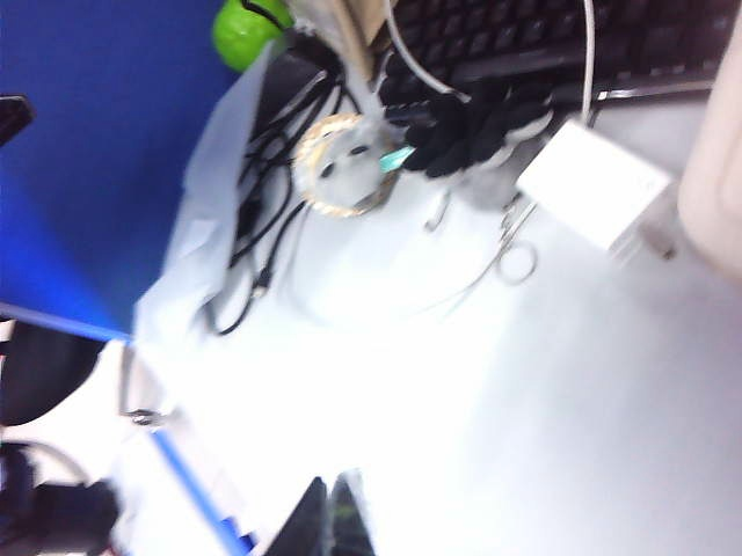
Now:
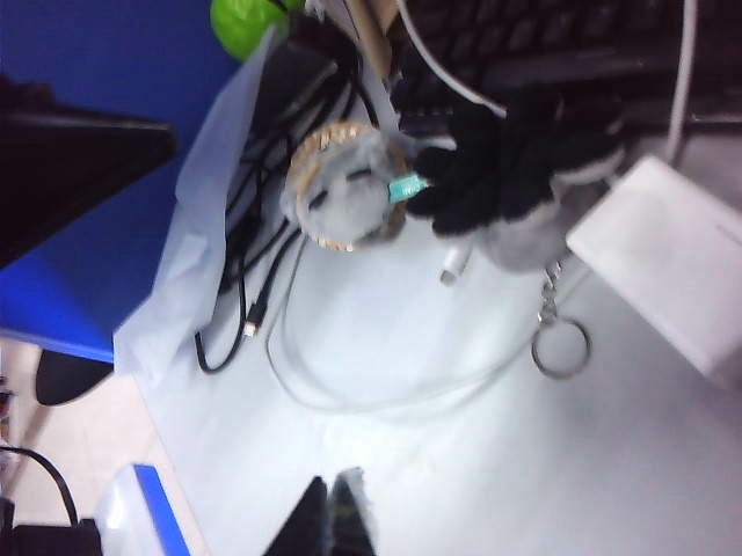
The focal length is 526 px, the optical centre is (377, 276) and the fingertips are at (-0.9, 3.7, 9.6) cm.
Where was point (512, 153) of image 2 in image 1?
[477, 123]
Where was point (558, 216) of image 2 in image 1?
[511, 165]
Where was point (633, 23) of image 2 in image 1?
[555, 33]
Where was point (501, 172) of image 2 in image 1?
[470, 135]
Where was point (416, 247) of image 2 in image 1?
[403, 208]
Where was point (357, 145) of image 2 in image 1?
[356, 128]
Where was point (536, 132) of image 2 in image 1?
[493, 108]
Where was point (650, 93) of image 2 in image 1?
[569, 79]
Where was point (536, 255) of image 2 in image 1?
[496, 197]
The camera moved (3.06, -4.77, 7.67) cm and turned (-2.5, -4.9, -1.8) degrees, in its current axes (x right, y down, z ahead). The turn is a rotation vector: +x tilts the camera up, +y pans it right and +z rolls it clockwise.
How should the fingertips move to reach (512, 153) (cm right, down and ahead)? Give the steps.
Same point in image 1: (477, 123)
Lens distortion: small
With the camera's turn undone = (477, 123) rotated by (2.5, 4.9, 1.8) degrees = (532, 98)
Disparity in y = 98 - 153 = -55 px
Pixels from centre = 98 - 276 = -178 px
Depth = (focal length * move down - pixels from centre * move ahead) / disparity = (526 * (-4.77) - (-178) * 7.67) / (-55) = (-2509.02 - (-1365.26)) / (-55) = -1143.76 / (-55) = 20.8 cm
Right of the camera = (x - centre x) * depth / focal length = (512 - 377) * 20.8 / 526 = 5.3 cm
Down from the camera = (y - centre y) * depth / focal length = (153 - 276) * 20.8 / 526 = -4.9 cm
From the fingertips = (right, down, depth) - fingertips = (5.3, -4.9, 20.8) - (-0.9, 3.7, 9.6) = (6.2, -8.6, 11.2) cm
Between the fingers? no
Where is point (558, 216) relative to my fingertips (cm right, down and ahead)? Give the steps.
Same point in image 1: (511, 165)
Lens distortion: small
With the camera's turn undone = (511, 165) rotated by (2.5, 4.9, 1.8) degrees = (566, 143)
Disparity in y = 143 - 216 = -73 px
Pixels from centre = 143 - 276 = -133 px
Depth = (focal length * move down - pixels from centre * move ahead) / disparity = (526 * (-4.77) - (-133) * 7.67) / (-73) = (-2509.02 - (-1020.11)) / (-73) = -1488.91 / (-73) = 20.4 cm
Right of the camera = (x - centre x) * depth / focal length = (558 - 377) * 20.4 / 526 = 7.0 cm
Down from the camera = (y - centre y) * depth / focal length = (216 - 276) * 20.4 / 526 = -2.3 cm
From the fingertips = (right, down, depth) - fingertips = (7.0, -2.3, 20.4) - (-0.9, 3.7, 9.6) = (7.9, -6.0, 10.8) cm
Between the fingers? no
